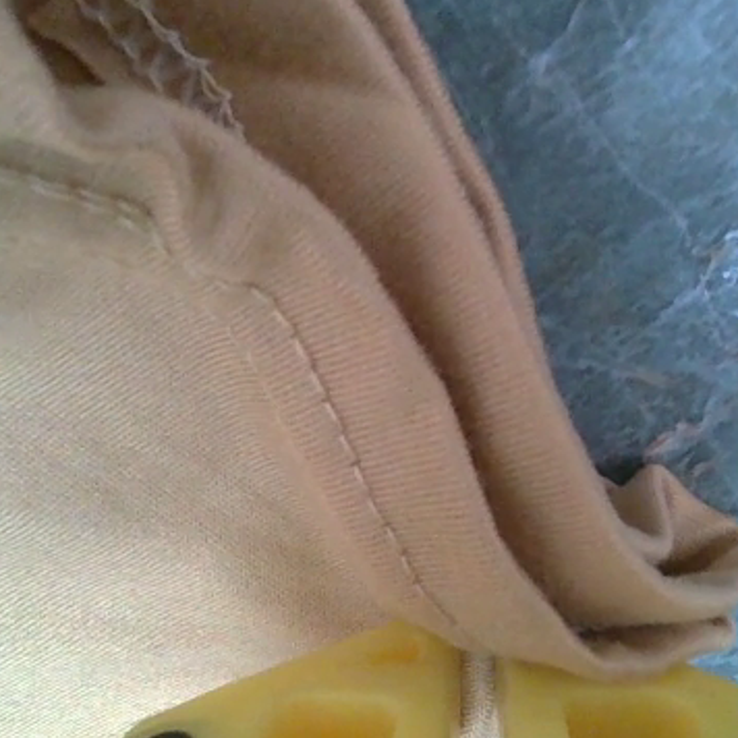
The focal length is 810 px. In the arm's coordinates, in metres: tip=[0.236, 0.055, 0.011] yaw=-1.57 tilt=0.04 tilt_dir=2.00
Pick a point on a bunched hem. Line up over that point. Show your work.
Bunched hem: pixel (637, 562)
Going straight down, the gripper lands at: (482, 642)
Gap right in the image ~ 0.015 m
Gap up in the image ~ 0.023 m
Image right, in the arm's axes = (cos(yaw), sin(yaw)) = (cos(-1.57), sin(-1.57)) = (0.001, -1.000)
Image up, in the arm's axes = (-sin(yaw), cos(yaw)) = (1.000, 0.001)
Move = gap right * image right + gap up * image up = 0.015 * (0.001, -1.000) + 0.023 * (1.000, 0.001) = (0.023, -0.015) m
Target = tip + move = (0.236, 0.055) + (0.023, -0.015) = (0.259, 0.040) m
Length of the move = sqrt(0.023**2 + (-0.015)**2) = 0.027 m
Lined up before moving (within 0.02 m)? 0.027 >= 0.02, so no
